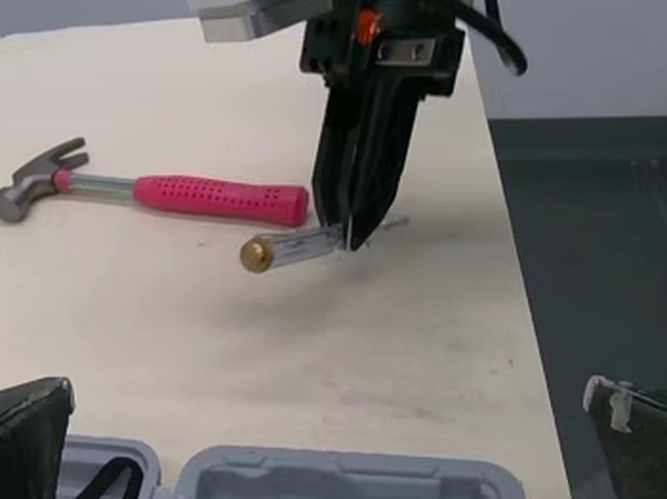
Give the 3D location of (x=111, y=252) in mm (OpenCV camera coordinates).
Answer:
(-118, 2, 393)

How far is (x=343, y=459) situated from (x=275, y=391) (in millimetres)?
62

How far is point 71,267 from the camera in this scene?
38.4 centimetres

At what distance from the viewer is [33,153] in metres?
0.48

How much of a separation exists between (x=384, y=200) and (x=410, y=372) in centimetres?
7.5

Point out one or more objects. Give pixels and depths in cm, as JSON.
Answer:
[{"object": "pink-handled hammer", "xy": [162, 193], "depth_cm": 41.7}]

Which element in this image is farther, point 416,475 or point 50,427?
point 416,475

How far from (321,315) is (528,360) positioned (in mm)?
93

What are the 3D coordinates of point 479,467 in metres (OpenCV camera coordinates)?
(0.049, 0.074, 0.252)

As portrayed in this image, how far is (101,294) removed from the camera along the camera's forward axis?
0.36 meters

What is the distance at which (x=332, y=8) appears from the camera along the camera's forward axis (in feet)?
0.94

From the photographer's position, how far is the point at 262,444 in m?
0.29

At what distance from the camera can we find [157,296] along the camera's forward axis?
1.188 feet

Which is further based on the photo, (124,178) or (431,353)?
(124,178)

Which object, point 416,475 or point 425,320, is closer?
point 416,475

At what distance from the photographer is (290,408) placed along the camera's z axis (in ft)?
1.00

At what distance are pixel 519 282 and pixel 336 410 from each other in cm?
11.4

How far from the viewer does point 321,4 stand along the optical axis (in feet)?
0.92
